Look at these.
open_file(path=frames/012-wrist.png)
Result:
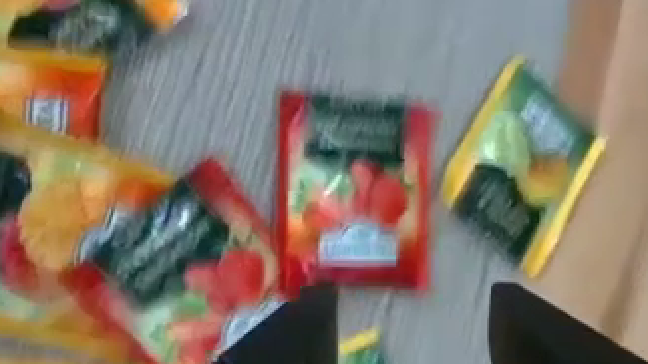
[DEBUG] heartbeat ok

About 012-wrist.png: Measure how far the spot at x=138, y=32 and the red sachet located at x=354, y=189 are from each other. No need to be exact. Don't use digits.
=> Ten centimetres
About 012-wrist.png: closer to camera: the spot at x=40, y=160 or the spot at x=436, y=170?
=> The spot at x=40, y=160
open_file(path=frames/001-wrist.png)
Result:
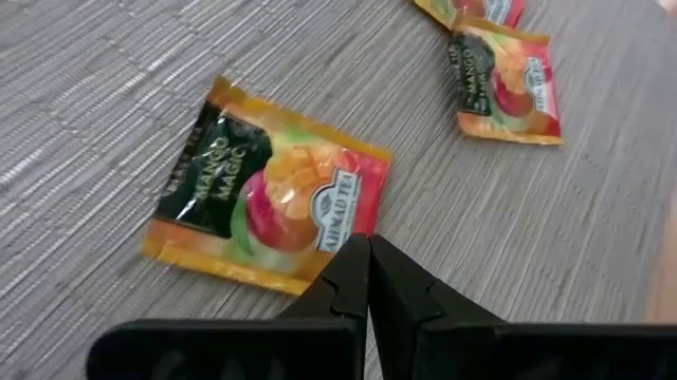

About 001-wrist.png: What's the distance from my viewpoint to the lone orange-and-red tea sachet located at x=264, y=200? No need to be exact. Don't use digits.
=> Twelve centimetres
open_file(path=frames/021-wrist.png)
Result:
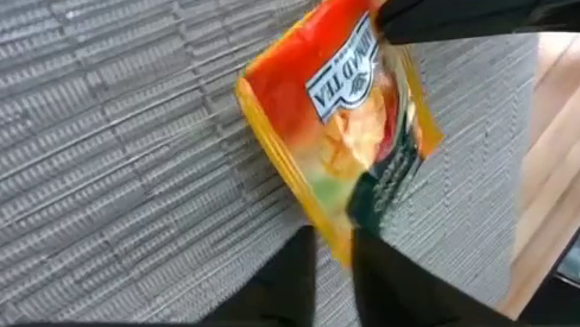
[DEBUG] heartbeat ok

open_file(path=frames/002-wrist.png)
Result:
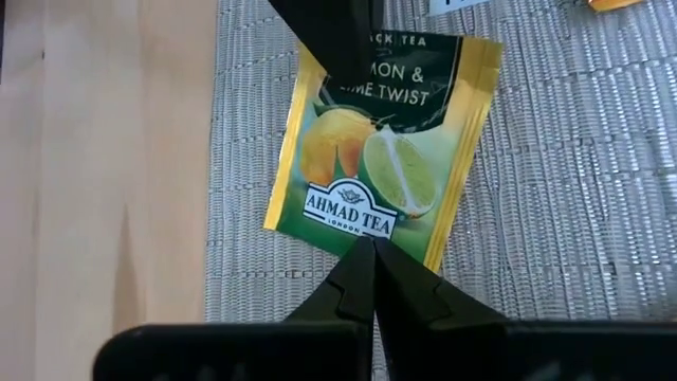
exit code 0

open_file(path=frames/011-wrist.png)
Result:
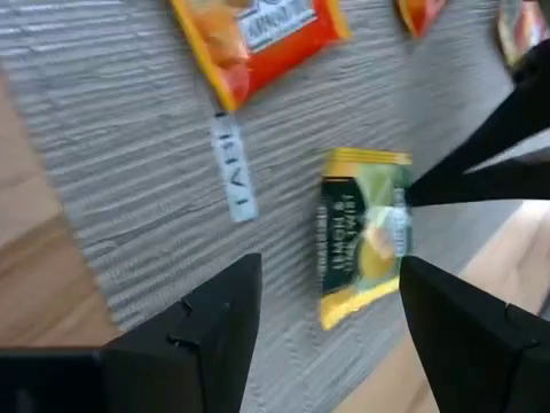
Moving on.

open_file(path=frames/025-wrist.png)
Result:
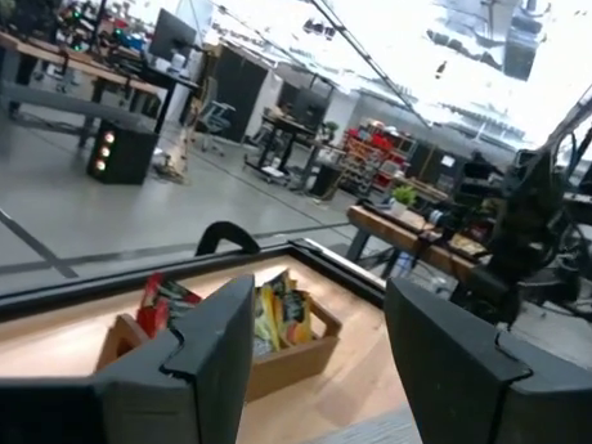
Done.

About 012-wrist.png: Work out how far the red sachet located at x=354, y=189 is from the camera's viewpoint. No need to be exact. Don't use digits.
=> Twenty-five centimetres
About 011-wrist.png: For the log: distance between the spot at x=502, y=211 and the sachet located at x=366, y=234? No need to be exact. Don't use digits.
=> Eighteen centimetres
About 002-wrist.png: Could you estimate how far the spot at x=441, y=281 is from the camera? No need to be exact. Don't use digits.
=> Seven centimetres
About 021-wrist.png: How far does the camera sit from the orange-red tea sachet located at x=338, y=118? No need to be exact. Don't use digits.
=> Eleven centimetres
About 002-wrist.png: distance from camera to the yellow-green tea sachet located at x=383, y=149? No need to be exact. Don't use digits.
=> Eleven centimetres
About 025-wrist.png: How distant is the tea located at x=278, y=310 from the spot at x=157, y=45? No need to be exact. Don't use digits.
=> Three hundred ninety-three centimetres
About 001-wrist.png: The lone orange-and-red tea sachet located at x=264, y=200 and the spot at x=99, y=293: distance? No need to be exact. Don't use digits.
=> Six centimetres
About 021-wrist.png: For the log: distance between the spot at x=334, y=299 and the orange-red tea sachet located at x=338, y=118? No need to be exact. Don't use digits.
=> Seven centimetres
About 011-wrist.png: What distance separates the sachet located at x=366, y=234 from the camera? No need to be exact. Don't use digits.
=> Fifteen centimetres
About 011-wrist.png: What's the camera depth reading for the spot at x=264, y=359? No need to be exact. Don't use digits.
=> Fourteen centimetres
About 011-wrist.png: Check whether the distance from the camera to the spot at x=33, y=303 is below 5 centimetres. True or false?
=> False
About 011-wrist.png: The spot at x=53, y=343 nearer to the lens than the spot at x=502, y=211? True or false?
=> True
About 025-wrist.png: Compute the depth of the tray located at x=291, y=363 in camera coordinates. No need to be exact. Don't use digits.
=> Forty-one centimetres
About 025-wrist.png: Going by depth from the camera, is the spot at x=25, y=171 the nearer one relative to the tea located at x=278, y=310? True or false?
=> False
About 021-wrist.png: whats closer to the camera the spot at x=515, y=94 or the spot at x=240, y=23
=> The spot at x=240, y=23
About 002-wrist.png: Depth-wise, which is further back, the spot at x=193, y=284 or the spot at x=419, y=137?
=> The spot at x=193, y=284
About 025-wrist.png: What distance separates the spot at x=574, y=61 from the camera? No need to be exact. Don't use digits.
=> Four hundred five centimetres
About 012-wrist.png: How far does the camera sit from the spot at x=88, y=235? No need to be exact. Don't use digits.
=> Twenty-two centimetres
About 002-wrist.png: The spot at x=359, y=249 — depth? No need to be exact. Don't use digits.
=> Nine centimetres
